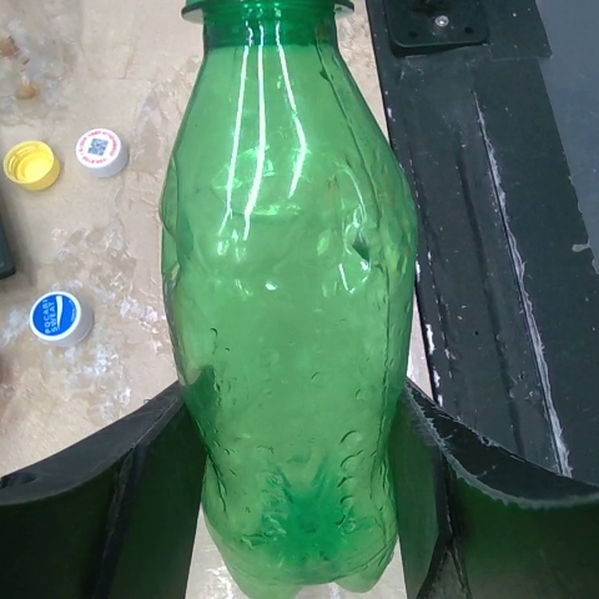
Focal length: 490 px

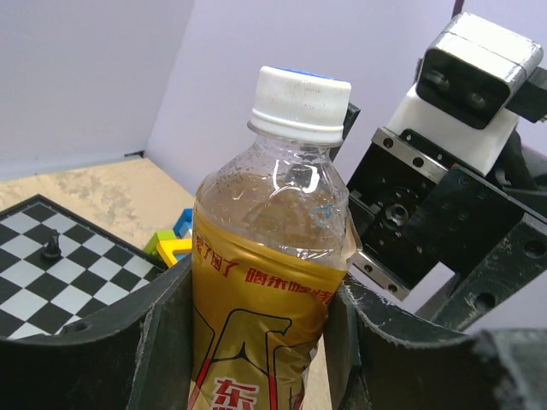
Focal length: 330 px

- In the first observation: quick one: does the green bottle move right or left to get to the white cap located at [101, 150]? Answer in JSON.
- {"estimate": "left"}
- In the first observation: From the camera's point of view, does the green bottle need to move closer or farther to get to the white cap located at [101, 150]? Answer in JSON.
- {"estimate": "farther"}
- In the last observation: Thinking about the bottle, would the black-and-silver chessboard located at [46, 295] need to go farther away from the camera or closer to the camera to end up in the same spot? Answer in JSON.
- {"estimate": "closer"}
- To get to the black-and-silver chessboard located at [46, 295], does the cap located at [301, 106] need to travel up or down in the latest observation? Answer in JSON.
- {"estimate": "down"}
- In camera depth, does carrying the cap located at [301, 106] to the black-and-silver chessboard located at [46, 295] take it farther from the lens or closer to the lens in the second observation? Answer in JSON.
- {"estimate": "farther"}
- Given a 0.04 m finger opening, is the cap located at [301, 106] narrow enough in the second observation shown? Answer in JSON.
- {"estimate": true}
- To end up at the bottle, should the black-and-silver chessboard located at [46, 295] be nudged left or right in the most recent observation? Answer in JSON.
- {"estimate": "right"}
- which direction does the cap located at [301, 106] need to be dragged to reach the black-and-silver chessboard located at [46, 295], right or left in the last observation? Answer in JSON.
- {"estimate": "left"}
